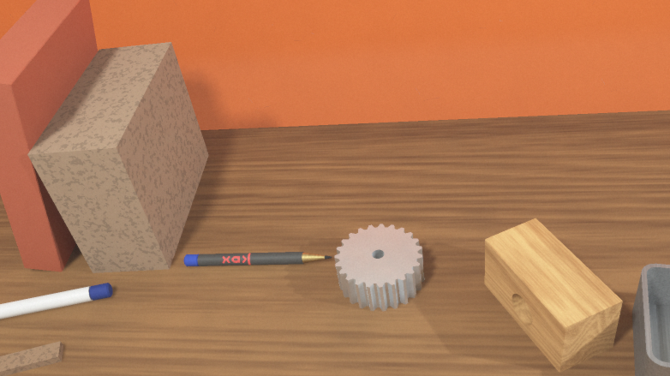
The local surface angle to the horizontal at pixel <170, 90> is 90 deg.
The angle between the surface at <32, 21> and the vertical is 77 deg.
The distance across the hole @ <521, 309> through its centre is 1.9 centimeters.
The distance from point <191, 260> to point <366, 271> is 12.8 centimeters.
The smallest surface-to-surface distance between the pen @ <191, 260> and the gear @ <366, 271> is 0.9 centimeters.
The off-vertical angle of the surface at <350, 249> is 90 deg.
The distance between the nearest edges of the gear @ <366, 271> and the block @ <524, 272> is 3.7 centimeters.
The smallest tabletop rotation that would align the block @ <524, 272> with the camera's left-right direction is 67 deg.
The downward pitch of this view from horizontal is 39 deg.
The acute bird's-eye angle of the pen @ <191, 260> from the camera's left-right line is 6 deg.
